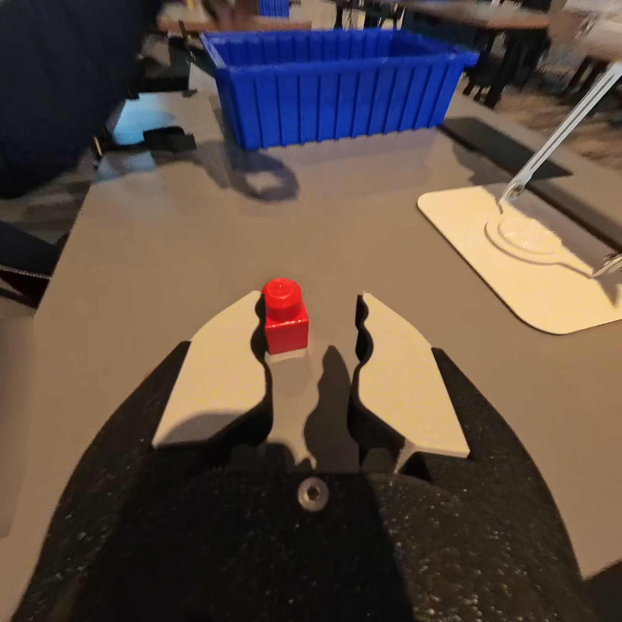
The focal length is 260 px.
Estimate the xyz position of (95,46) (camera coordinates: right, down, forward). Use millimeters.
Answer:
(-215, -264, 260)

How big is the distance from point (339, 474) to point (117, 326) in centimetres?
23.7

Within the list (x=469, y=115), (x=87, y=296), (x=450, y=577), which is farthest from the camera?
(x=469, y=115)

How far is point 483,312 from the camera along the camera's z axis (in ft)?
0.779

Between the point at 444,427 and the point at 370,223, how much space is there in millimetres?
286

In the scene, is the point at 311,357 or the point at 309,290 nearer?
the point at 311,357

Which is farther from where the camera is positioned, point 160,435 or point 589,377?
point 589,377

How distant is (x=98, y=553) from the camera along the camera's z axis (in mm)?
44

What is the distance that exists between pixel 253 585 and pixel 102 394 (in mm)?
202

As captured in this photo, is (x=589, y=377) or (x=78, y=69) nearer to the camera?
(x=589, y=377)

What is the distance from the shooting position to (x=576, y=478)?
0.161 m

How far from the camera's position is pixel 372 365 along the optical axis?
3.33 inches

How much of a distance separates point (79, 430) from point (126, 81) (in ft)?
1.203

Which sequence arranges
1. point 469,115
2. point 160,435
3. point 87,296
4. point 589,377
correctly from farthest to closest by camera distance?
point 469,115
point 87,296
point 589,377
point 160,435

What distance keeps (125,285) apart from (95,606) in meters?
0.262

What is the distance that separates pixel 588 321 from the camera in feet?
0.753

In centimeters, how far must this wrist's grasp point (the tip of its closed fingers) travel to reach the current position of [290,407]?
8.6

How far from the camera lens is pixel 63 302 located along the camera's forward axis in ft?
0.764

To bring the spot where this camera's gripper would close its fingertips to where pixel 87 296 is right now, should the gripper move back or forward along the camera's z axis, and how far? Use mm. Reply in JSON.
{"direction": "forward", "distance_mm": 93}

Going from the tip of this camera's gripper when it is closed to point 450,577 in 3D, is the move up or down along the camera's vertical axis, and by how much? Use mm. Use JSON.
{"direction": "down", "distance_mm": 50}

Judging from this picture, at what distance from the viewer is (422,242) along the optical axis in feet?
0.969

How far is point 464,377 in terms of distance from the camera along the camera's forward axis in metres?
0.082

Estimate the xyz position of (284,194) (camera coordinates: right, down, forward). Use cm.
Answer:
(-3.6, -15.5, 34.8)

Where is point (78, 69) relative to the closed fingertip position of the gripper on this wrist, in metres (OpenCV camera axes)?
(-0.238, -0.238, 0.122)

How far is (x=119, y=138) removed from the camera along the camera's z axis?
1.400 ft

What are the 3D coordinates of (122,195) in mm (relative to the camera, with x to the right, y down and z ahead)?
(-243, -149, 337)

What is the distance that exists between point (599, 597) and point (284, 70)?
0.546 metres
